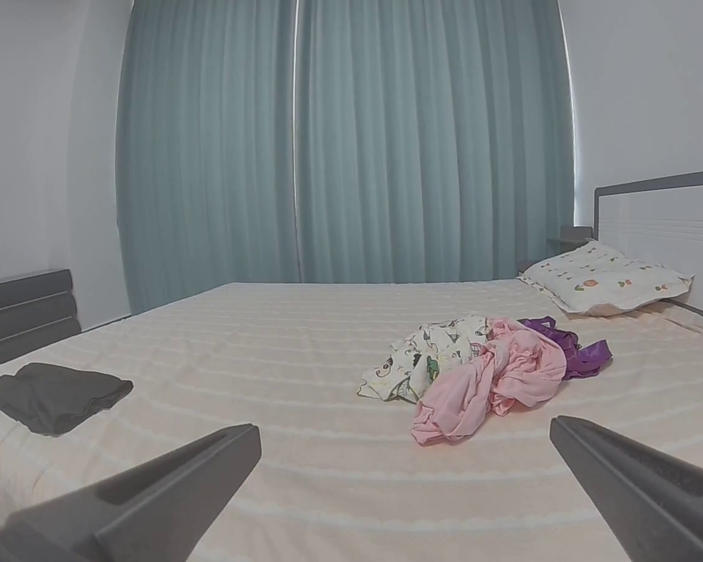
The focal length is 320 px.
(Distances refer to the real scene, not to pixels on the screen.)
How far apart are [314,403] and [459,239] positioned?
1498 millimetres

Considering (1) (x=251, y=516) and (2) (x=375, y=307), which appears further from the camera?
(2) (x=375, y=307)

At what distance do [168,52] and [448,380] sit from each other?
2941 mm

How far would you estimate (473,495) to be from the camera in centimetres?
31.0

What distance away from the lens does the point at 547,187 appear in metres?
1.625

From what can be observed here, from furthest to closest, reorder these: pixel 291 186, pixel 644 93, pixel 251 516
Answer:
pixel 291 186 → pixel 644 93 → pixel 251 516

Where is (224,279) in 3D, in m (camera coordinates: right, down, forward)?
(-0.913, -0.007, 2.240)

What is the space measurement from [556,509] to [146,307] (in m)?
2.962

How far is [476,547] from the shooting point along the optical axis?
0.792ft

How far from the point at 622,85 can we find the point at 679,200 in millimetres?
656

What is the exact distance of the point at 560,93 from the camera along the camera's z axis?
1.466 metres

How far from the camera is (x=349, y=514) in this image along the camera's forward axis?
30.8 cm

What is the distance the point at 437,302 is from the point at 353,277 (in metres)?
0.892

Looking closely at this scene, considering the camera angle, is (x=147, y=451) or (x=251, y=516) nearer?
(x=251, y=516)

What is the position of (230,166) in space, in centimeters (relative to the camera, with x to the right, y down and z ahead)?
(-83.7, -76.5, 205.7)

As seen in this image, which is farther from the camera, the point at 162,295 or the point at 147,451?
the point at 162,295

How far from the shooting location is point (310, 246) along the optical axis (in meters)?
2.004

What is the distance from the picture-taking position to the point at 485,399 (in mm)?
442

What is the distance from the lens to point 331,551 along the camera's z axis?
0.858ft

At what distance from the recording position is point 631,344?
583 millimetres

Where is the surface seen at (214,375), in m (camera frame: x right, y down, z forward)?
(-0.301, 0.204, 0.665)

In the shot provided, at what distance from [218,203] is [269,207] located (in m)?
0.412

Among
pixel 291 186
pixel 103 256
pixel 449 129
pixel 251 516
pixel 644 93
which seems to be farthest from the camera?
pixel 103 256
